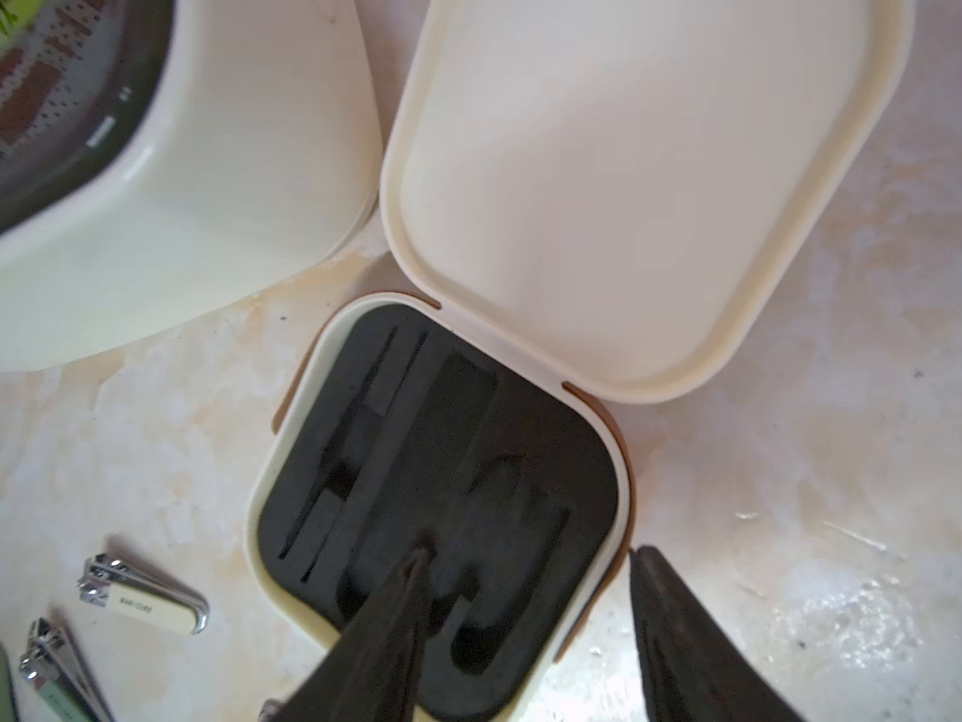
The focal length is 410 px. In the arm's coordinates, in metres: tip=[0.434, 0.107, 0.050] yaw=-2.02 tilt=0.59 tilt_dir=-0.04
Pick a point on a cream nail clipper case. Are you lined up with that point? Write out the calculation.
Cream nail clipper case: pixel (422, 432)
Going straight down, the gripper lands at: (547, 543)
Gap right in the picture ≈ -0.043 m
Gap up in the picture ≈ 0.030 m
Picture right, in the arm's axes = (cos(yaw), sin(yaw)) = (cos(-2.02), sin(-2.02)) = (-0.434, -0.901)
Picture up, in the arm's axes = (-sin(yaw), cos(yaw)) = (0.901, -0.434)
Move = gap right · picture right + gap up · picture up = -0.043 · (-0.434, -0.901) + 0.030 · (0.901, -0.434) = (0.046, 0.026) m
Goal = tip + move = (0.434, 0.107) + (0.046, 0.026) = (0.480, 0.133) m
Distance to move = √(0.046² + 0.026²) = 0.053 m
Lined up (within 0.02 m)? 0.053 ≥ 0.02, so no
